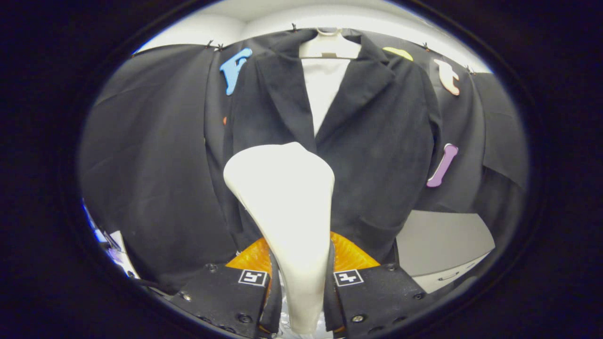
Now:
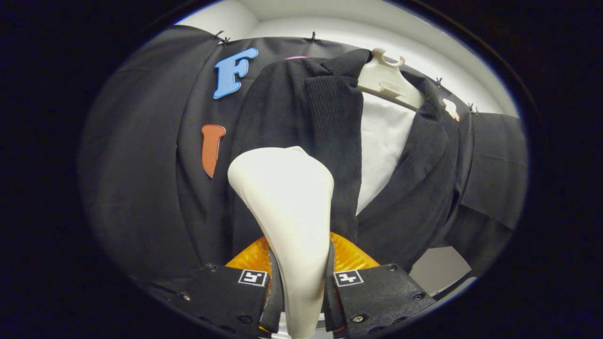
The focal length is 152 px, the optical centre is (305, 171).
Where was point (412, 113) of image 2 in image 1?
[347, 61]
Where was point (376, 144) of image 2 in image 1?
[318, 89]
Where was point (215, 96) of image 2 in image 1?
[227, 93]
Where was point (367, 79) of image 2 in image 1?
[309, 51]
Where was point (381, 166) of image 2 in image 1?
[326, 102]
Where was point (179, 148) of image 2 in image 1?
[206, 141]
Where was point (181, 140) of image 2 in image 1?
[207, 134]
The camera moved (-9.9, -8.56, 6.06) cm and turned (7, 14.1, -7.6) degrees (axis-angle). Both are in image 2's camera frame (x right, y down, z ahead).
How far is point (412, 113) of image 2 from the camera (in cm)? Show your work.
Match in image 1: (347, 61)
Lens distortion: too large to triangulate
Depth by eye ≈ 15.6 cm
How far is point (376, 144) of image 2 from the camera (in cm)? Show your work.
Match in image 1: (318, 89)
Lens distortion: too large to triangulate
Depth by eye ≈ 16.4 cm
